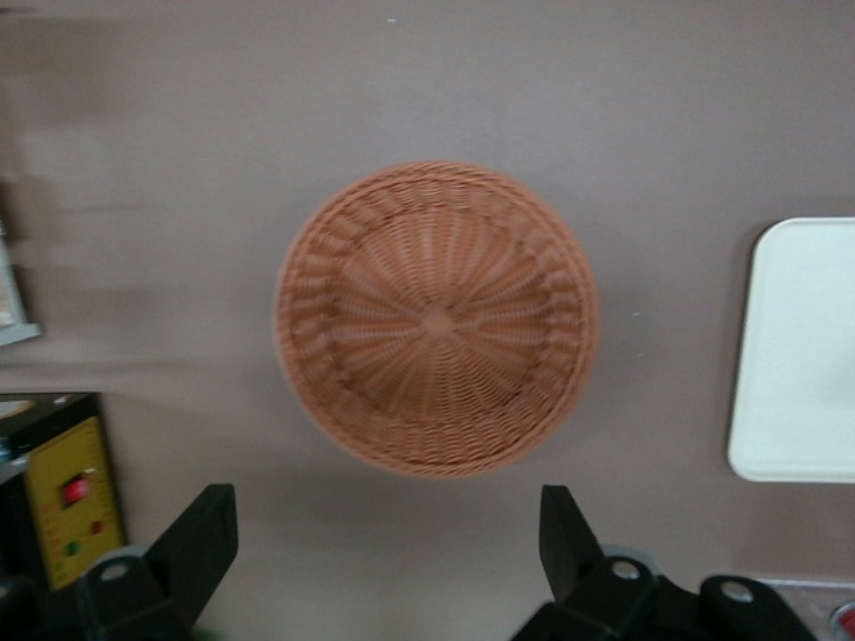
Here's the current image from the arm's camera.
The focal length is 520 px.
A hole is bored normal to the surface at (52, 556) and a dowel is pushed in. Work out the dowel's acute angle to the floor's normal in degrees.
89°

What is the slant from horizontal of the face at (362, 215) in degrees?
54°

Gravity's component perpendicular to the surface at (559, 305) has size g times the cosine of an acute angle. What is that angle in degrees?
55°

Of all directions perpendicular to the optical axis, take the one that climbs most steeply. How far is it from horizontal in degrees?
13°

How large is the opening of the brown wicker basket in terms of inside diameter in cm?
27 cm

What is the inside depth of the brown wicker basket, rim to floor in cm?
5 cm

